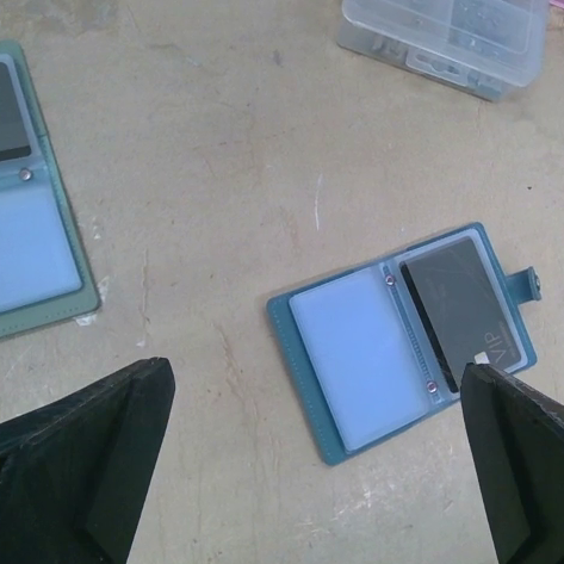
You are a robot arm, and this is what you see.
(1) By how much, and which way, is the card holder at pixel [354, 357] off to the side of the gripper (metres)? Return JSON. Use signs: + is left.
Solution: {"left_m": -0.015}
(2) distance camera the card holder at pixel [354, 357]
[metres] Return JSON.
Solution: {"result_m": 0.306}
